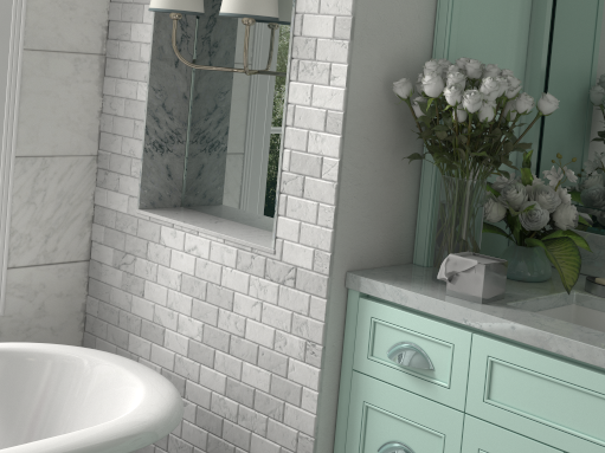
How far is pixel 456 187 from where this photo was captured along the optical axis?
9.63 ft

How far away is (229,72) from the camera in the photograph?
3.55 m

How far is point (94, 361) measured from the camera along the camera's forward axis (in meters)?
3.33

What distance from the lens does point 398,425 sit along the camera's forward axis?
296cm

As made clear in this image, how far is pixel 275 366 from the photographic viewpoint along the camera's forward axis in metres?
3.19

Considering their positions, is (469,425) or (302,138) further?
(302,138)

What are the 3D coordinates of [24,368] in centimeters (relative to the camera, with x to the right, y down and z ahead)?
(-86, 43, 336)

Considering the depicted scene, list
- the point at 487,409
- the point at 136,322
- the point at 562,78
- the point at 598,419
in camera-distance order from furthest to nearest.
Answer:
the point at 136,322 > the point at 562,78 > the point at 487,409 > the point at 598,419

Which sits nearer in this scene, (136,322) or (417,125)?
(417,125)

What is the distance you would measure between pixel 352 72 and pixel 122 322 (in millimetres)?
1365

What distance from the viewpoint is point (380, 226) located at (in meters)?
3.12

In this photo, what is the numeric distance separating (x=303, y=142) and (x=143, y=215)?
0.83 meters

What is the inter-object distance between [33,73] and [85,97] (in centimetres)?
23

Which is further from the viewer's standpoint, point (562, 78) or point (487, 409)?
point (562, 78)

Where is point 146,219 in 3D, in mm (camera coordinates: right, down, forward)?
(-533, -27, 3625)

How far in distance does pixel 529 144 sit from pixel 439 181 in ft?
1.09

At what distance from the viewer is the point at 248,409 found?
3.29m

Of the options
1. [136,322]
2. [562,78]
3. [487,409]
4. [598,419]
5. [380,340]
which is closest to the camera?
[598,419]

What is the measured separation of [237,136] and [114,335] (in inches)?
33.5

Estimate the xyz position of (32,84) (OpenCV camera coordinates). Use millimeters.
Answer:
(-923, -486, 3583)

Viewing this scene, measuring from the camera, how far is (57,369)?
11.0 ft

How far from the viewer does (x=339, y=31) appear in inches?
115

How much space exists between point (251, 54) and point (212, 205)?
548mm
